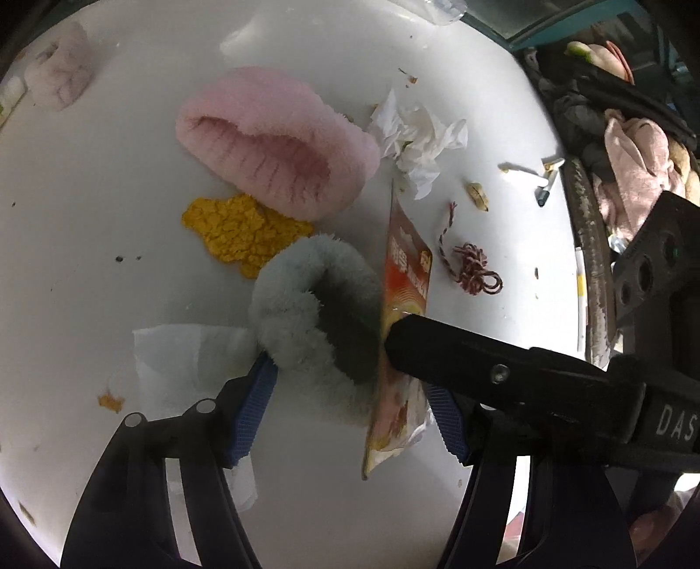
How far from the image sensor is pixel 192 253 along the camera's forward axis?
0.11 m

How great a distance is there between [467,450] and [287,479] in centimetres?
10.8

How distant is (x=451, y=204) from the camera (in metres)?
0.18

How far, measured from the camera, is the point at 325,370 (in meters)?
0.09

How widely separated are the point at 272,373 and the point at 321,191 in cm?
8.0

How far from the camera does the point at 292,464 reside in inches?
4.82

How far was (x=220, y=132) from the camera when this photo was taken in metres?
0.10

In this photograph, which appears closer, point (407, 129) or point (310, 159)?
point (310, 159)

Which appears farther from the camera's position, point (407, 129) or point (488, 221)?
point (488, 221)

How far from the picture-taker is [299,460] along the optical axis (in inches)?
4.89

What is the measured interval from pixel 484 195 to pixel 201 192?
0.665 feet

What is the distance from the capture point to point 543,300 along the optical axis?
0.24m

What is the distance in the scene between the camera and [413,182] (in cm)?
15.6

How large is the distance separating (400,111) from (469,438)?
161 millimetres

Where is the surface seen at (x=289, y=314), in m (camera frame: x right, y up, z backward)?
(-0.019, -0.010, -0.087)

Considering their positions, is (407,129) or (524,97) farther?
(524,97)

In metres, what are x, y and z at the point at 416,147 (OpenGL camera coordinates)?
(0.043, 0.086, -0.149)
